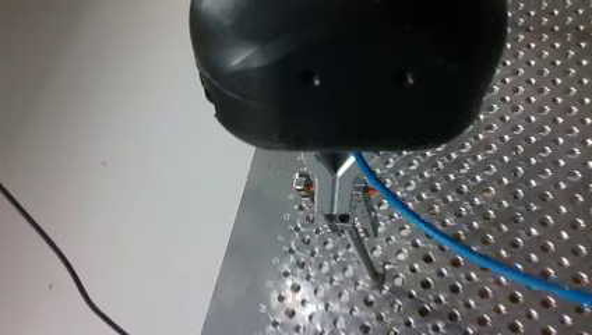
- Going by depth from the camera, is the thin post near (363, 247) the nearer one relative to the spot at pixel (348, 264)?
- Yes.
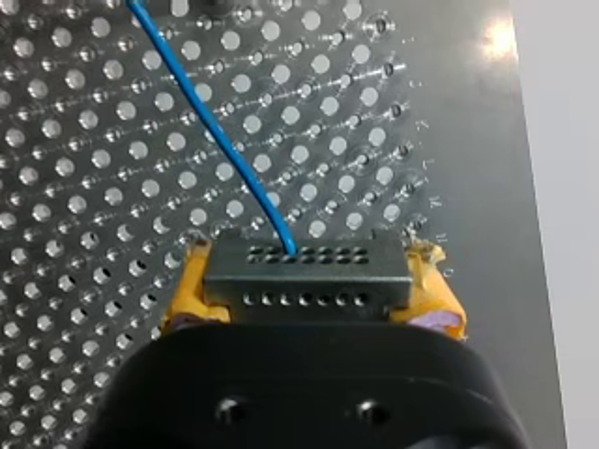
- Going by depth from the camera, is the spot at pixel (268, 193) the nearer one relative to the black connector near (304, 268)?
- No.
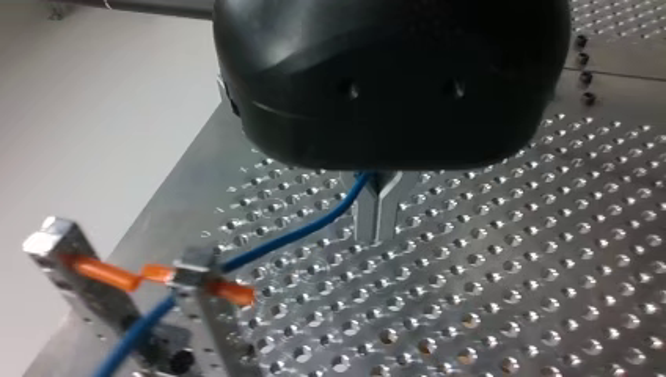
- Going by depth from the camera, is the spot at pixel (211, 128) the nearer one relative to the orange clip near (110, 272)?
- No.
